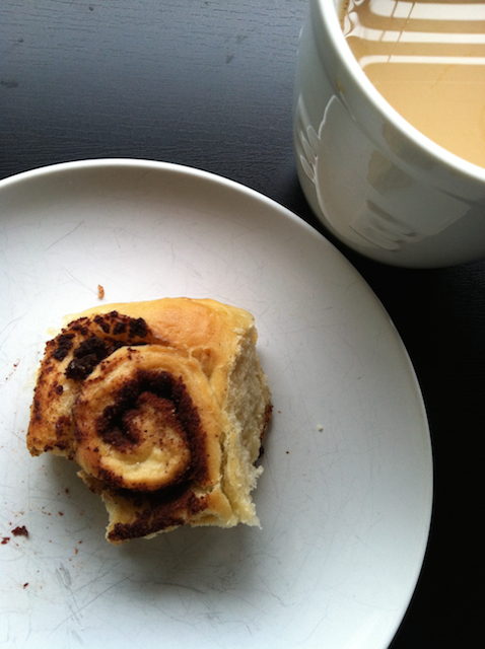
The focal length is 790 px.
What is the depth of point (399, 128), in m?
0.202
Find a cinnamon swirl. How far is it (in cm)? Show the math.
Pixel: (157, 412)
Opposite edges: (82, 314), (247, 523)
Size in pixels = sqrt((247 - 82)^2 + (523 - 314)^2) = 266 px
Physical size ≈ 9.0 cm
Depth = focal length * physical size / size in pixels = 790 * 9.0 / 266 = 26.7 cm
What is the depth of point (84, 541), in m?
0.286
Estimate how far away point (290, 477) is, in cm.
29.3
